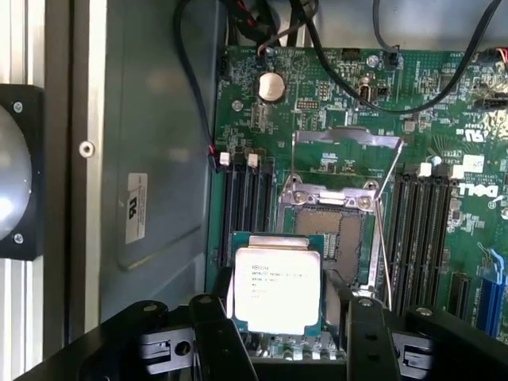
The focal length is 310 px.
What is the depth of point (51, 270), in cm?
9.5
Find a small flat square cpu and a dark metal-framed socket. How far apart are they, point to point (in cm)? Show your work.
Small flat square cpu: at (275, 279), depth: about 14.5 cm
Dark metal-framed socket: at (338, 229), depth: about 22.6 cm
Difference across the image: about 5.3 cm
Depth difference = 22.6 - 14.5 = 8.1 cm
Straight-line distance = sqrt(difference across the image^2 + depth difference^2) = sqrt(5.3^2 + 8.1^2) = 9.7 cm
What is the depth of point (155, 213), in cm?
15.8
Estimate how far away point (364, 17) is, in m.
0.230
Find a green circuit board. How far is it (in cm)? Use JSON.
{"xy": [332, 95], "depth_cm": 22.5}
